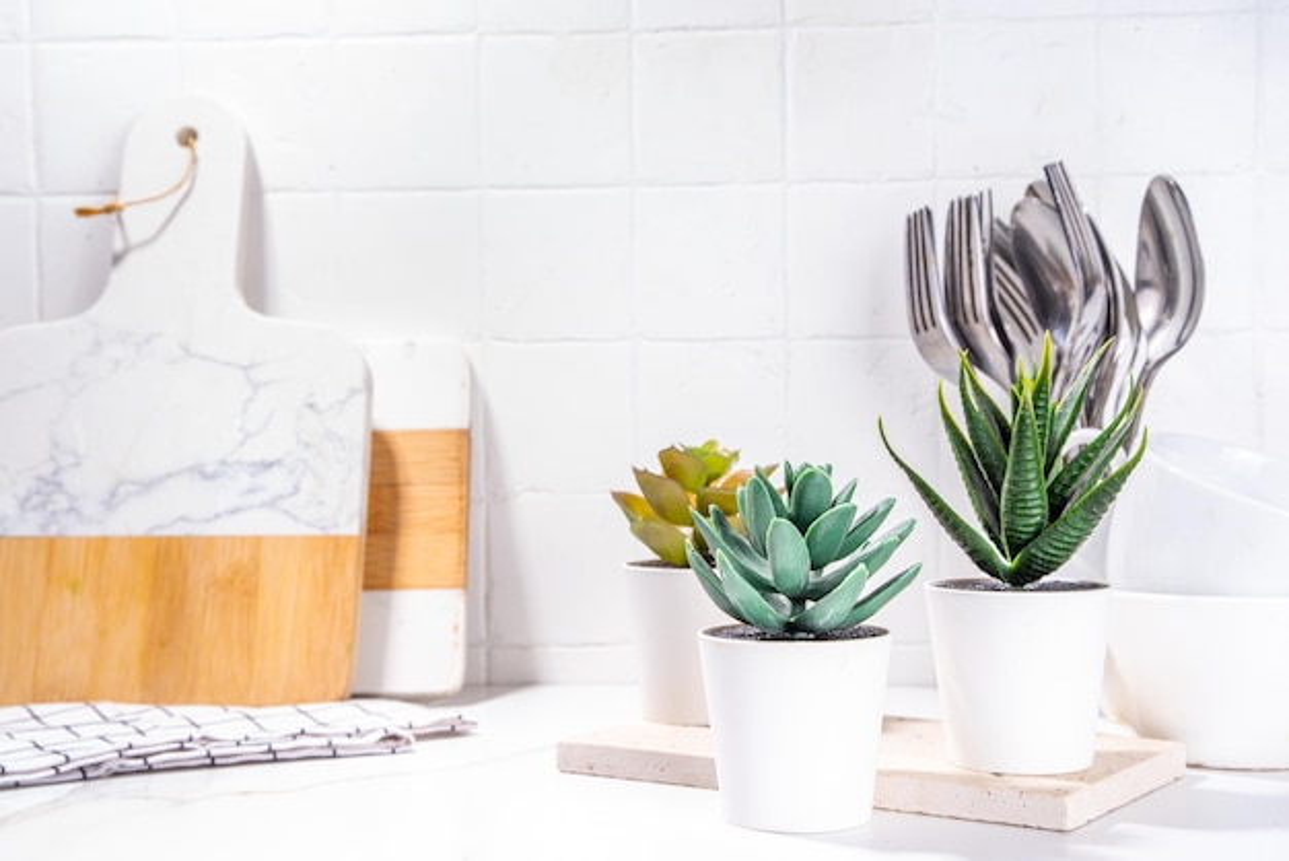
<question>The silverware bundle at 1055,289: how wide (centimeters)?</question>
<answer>Best guess: 15.2 centimeters.</answer>
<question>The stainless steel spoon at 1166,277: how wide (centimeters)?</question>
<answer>Best guess: 3.5 centimeters.</answer>
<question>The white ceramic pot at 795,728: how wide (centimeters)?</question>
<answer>Best guess: 7.5 centimeters.</answer>
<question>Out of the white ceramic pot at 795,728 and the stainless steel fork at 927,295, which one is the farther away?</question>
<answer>It would be the stainless steel fork.</answer>
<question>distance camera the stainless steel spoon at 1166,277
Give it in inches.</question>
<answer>46.8 inches, roughly.</answer>
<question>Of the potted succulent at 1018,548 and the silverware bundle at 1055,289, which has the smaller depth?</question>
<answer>The potted succulent is the nearer one.</answer>
